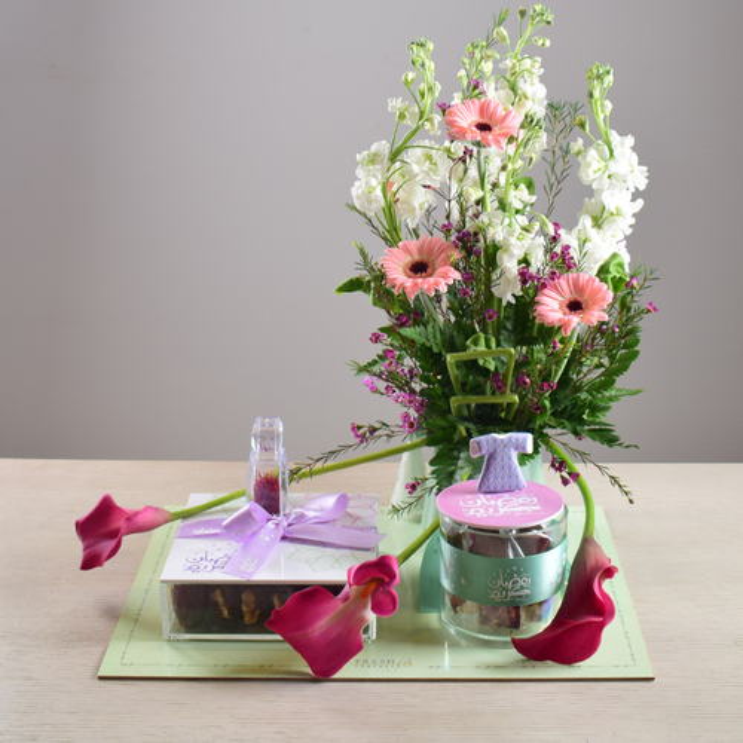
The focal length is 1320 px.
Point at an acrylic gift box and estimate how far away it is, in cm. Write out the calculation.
Location: (260, 592)
Endpoints: (162, 602), (375, 532)
Apparent size = √((375 − 162)² + (602 − 532)²) = 224 px
Real size ≈ 17.7 cm
Distance = focal length × real size / apparent size = 1320 × 17.7 / 224 = 104.3 cm
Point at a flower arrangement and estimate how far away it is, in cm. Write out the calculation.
Location: (480, 320)
Endpoints: (338, 670), (552, 17)
Apparent size = √((552 − 338)² + (670 − 17)²) = 687 px
Real size ≈ 55.3 cm
Distance = focal length × real size / apparent size = 1320 × 55.3 / 687 = 106.3 cm
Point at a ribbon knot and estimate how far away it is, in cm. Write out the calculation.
Location: (280, 528)
Endpoints: (179, 535), (382, 534)
Apparent size = √((382 − 179)² + (535 − 534)²) = 203 px
Real size ≈ 16.9 cm
Distance = focal length × real size / apparent size = 1320 × 16.9 / 203 = 109.9 cm
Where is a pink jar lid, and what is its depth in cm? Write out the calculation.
Location: (500, 505)
Endpoints: (436, 504), (563, 507)
Apparent size = √((563 − 436)² + (507 − 504)²) = 127 px
Real size ≈ 9.9 cm
Distance = focal length × real size / apparent size = 1320 × 9.9 / 127 = 102.9 cm
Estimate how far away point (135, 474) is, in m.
1.404
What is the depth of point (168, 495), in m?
1.339
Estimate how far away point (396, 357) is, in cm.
109.7
